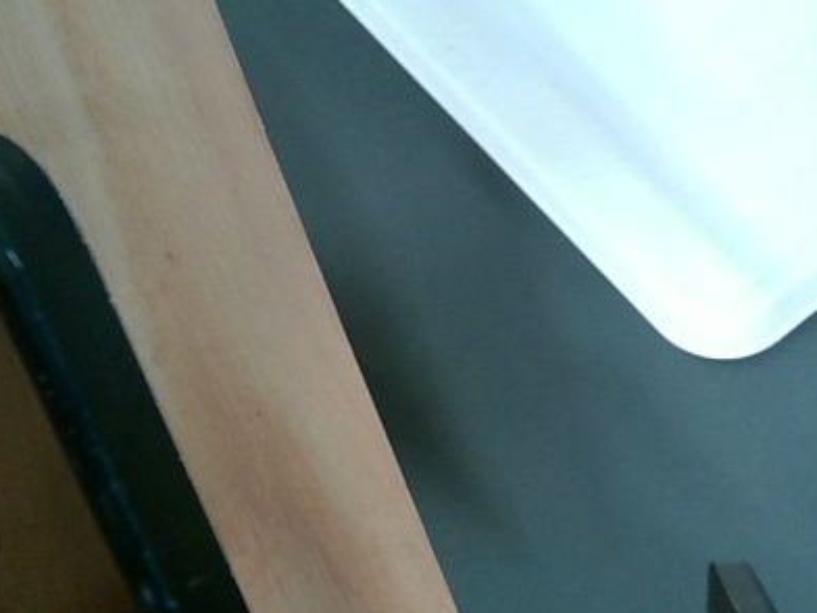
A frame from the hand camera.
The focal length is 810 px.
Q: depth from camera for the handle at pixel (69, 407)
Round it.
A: 0.10m
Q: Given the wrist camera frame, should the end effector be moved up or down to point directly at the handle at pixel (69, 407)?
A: Up
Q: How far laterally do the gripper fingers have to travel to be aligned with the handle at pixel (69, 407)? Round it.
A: Left 0.05m
